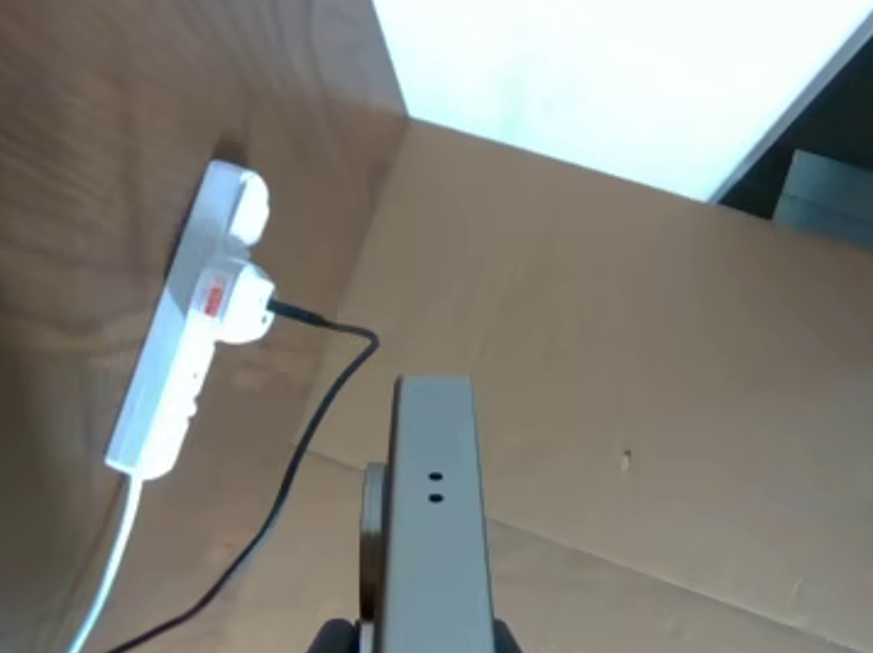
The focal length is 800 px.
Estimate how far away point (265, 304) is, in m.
0.502
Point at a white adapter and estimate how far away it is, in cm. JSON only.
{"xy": [216, 292], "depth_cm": 47.2}
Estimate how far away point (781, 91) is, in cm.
61.9
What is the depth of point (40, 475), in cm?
42.9
